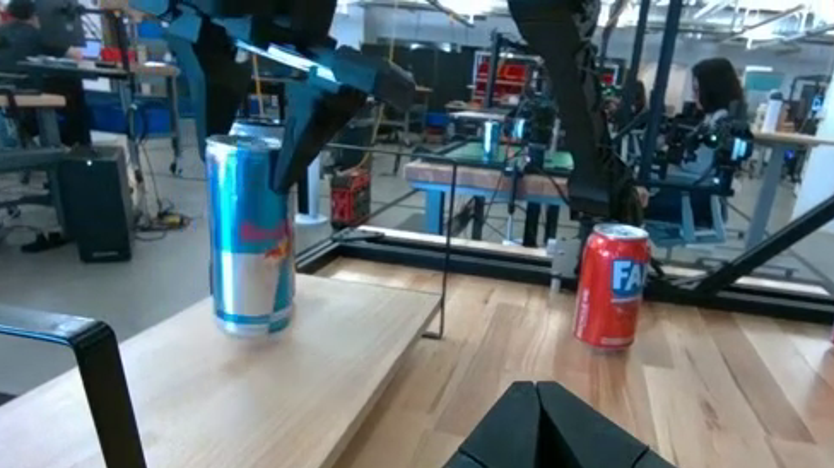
Question: Would a robot that believes the blue can at (250, 219) is further left than the red can at (617, 246) in this view be mistaken?
A) no
B) yes
Answer: A

Question: After rotating this photo by 360 degrees, is the red can at (617, 246) to the left or right of the blue can at (250, 219)?
A) left
B) right
Answer: B

Question: Moving the red can at (617, 246) and the blue can at (250, 219) only sideways so that one eclipses the other as seen from the camera, which gets eclipsed, the blue can at (250, 219) or the red can at (617, 246)?
A) the red can
B) the blue can
Answer: A

